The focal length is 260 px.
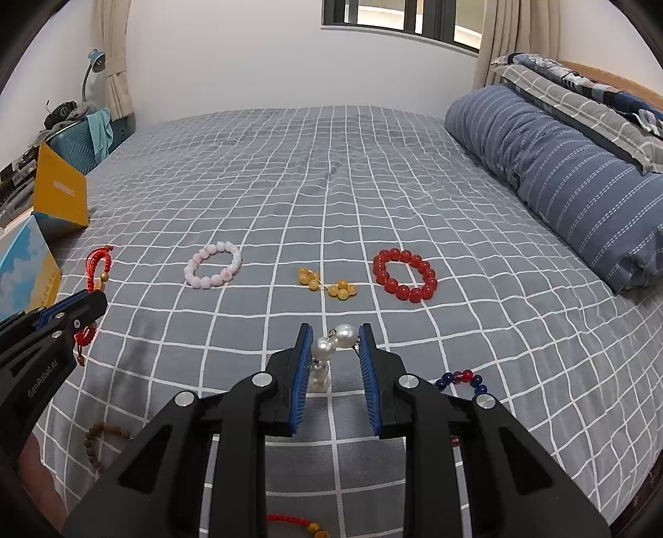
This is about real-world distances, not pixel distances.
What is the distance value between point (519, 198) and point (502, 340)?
496 mm

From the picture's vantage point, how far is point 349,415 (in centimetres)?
15.9

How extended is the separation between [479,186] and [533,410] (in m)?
0.539

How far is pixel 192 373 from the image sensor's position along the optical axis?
16.7 cm

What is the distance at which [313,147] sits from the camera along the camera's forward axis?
2.131 feet

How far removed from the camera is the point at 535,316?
22.5 cm

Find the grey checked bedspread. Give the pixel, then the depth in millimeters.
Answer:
(331, 186), 457 millimeters

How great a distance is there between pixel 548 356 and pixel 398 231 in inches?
9.91

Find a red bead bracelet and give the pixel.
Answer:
(403, 274)

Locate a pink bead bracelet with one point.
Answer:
(213, 265)

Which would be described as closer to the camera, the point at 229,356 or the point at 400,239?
the point at 229,356

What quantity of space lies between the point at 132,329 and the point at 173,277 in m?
0.079

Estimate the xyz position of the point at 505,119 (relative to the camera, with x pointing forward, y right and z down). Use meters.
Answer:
(0.491, 0.452, -0.408)

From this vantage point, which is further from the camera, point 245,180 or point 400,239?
point 245,180

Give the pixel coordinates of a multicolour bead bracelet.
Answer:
(460, 379)

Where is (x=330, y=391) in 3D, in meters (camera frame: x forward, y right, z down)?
(0.172, -0.006, 0.089)

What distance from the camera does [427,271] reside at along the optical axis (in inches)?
10.61

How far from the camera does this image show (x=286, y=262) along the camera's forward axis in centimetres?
27.6

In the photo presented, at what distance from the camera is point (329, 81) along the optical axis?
0.853 m

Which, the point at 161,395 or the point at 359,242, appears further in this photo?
the point at 359,242

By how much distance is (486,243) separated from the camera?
13.09 inches

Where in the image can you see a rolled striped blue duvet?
(572, 178)
